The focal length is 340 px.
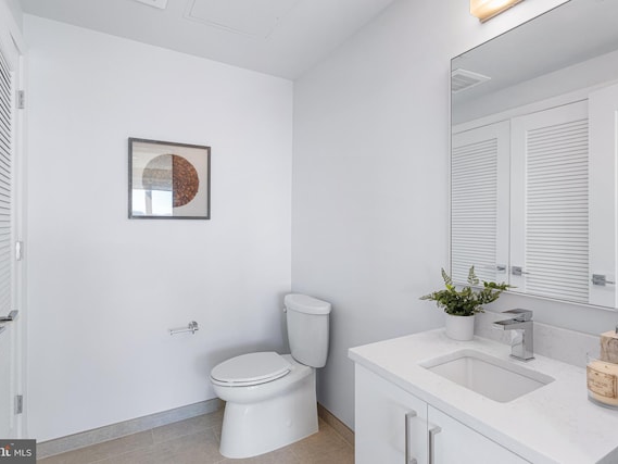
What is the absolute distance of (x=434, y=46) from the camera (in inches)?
60.0

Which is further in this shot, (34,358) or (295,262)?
(295,262)

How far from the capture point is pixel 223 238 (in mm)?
2409

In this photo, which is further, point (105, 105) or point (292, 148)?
point (292, 148)

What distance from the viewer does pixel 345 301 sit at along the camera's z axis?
2073 millimetres

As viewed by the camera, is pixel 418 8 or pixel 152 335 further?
pixel 152 335

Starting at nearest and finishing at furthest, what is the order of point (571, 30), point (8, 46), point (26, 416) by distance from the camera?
1. point (571, 30)
2. point (8, 46)
3. point (26, 416)

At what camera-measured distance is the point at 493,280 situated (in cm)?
131

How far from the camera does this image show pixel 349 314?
2.04m

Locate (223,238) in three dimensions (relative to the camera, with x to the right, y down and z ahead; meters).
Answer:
(-0.61, 0.05, 2.41)

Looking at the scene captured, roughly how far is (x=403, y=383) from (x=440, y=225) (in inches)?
29.9

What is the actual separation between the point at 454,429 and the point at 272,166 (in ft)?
6.93

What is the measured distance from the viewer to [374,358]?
1.14 metres

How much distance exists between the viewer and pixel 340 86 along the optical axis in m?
2.13

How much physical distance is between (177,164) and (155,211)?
0.34 metres

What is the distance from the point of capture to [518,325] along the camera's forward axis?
1119 millimetres

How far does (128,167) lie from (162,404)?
1.53m

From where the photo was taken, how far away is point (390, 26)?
175 centimetres

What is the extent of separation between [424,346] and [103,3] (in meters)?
2.24

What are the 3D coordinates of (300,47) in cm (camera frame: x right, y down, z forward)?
(-6, -118, 216)

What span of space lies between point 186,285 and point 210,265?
20cm

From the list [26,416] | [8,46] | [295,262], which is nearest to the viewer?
[8,46]

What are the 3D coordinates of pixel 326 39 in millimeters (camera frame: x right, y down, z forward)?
(106, -1175, 2070)
